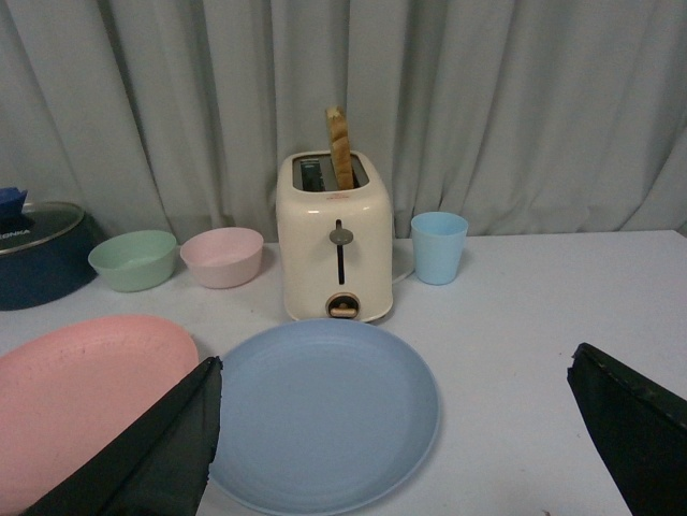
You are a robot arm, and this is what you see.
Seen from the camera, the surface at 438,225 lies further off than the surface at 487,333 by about 10 cm.
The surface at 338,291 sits 48 cm from the camera.
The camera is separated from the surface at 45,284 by 58 cm.
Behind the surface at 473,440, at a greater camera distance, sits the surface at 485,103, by 19 cm.
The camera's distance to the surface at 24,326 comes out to 55 cm.
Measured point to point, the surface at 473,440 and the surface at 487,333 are 16 cm apart.
